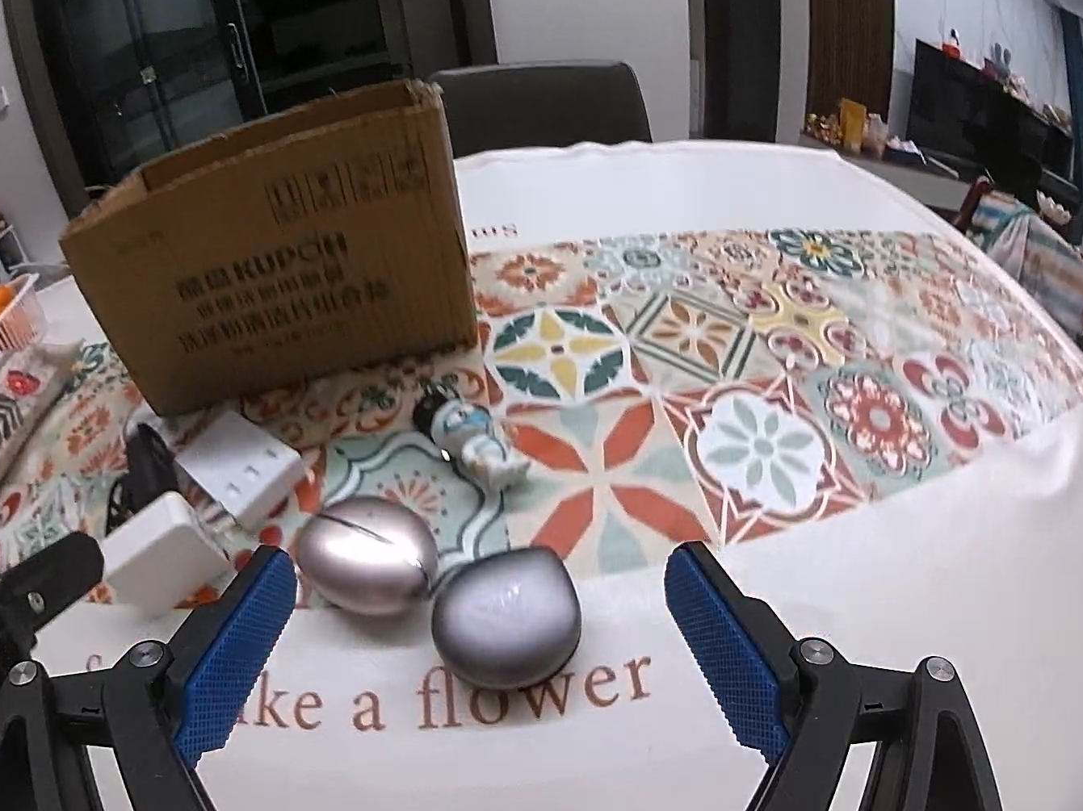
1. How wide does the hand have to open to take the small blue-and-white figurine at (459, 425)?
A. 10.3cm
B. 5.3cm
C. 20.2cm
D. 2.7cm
D
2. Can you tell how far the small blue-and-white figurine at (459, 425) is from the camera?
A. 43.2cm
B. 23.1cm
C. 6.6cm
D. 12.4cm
B
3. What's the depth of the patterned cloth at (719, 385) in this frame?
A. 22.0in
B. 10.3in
B
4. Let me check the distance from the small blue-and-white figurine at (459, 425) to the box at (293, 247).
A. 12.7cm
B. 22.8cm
A
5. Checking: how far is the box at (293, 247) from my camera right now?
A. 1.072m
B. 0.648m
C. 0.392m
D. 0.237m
D
